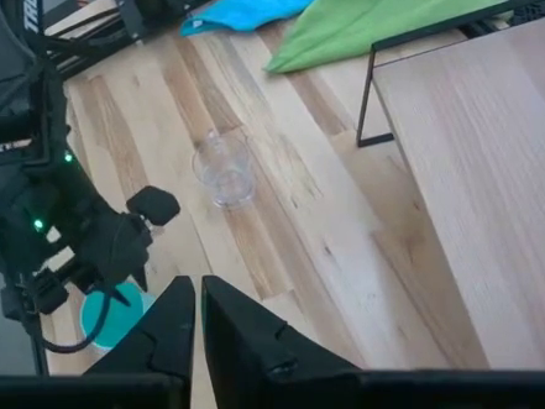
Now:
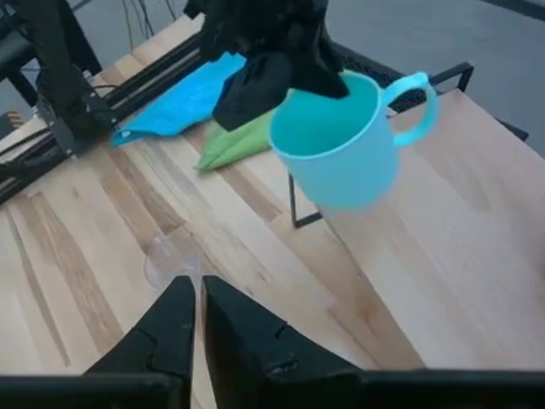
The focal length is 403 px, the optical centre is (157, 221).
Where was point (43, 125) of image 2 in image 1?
[113, 4]
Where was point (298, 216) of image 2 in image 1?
[363, 136]
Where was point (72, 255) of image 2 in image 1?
[124, 141]
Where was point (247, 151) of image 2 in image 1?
[325, 58]
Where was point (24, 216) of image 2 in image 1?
[82, 98]
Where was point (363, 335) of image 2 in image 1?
[401, 263]
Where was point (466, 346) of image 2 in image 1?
[510, 281]
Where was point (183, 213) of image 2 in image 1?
[242, 115]
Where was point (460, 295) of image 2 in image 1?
[521, 232]
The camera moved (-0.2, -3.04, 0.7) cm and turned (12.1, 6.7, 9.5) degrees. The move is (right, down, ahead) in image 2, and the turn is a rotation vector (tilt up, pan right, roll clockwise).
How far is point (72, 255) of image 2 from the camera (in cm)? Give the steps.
Match in image 1: (124, 141)
Lens distortion: small
Corrected for the turn = (124, 141) rotated by (-12.1, -6.7, -9.5) degrees = (71, 237)
Shift in y = 237 - 255 = -18 px
Pixels from centre = 237 - 221 = 16 px
Depth = (focal length · move down - pixels from centre · move ahead) / shift = (403 · (-3.04) - 16 · 0.7) / (-18) = (-1225.12 - 11.2) / (-18) = -1236.32 / (-18) = 68.7 cm
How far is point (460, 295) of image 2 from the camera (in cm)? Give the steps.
Match in image 1: (521, 232)
Lens distortion: too large to triangulate
Estimated depth ≈ 34.1 cm
